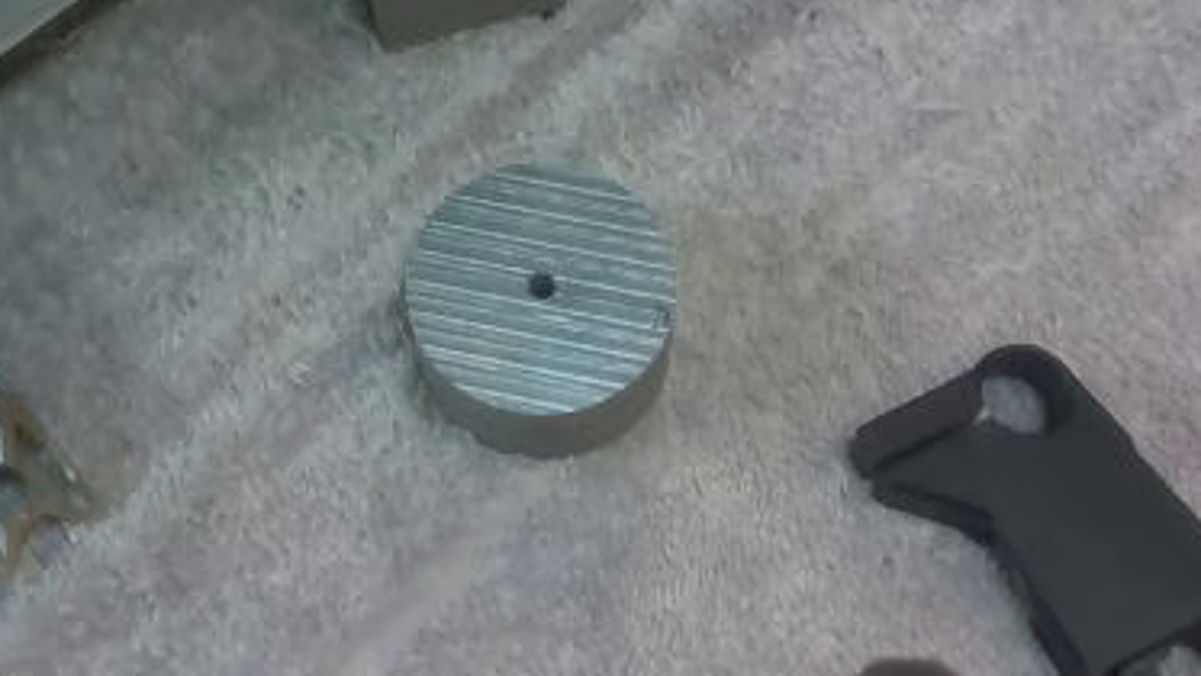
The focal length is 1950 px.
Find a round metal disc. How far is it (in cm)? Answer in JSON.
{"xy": [542, 272], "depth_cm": 35.7}
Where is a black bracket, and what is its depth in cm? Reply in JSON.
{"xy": [1122, 577], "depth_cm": 34.1}
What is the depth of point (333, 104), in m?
0.405
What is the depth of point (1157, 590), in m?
0.339
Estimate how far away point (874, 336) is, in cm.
37.5
